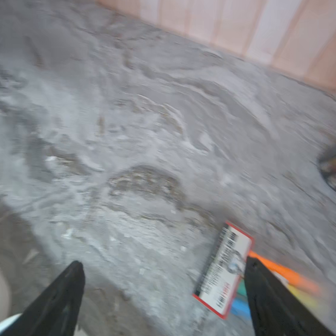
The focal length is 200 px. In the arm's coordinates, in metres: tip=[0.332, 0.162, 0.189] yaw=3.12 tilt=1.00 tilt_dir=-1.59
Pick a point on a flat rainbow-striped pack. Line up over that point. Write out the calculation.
Flat rainbow-striped pack: at (224, 269)
Going straight down, the gripper lands at: (160, 278)
Gap right in the image ≈ 0.076 m
Gap up in the image ≈ 0.007 m
Image right, in the arm's axes = (cos(yaw), sin(yaw)) = (cos(3.12), sin(3.12)) = (-1.000, 0.022)
Image up, in the arm's axes = (-sin(yaw), cos(yaw)) = (-0.022, -1.000)
Move = gap right × image right + gap up × image up = 0.076 × (-1.000, 0.022) + 0.007 × (-0.022, -1.000) = (-0.076, -0.005) m
Target = tip + move = (0.332, 0.162) + (-0.076, -0.005) = (0.256, 0.157) m
Length of the move = √((-0.076)² + (-0.005)²) = 0.076 m
Lined up before moving (within 0.02 m)? 0.076 ≥ 0.02, so no
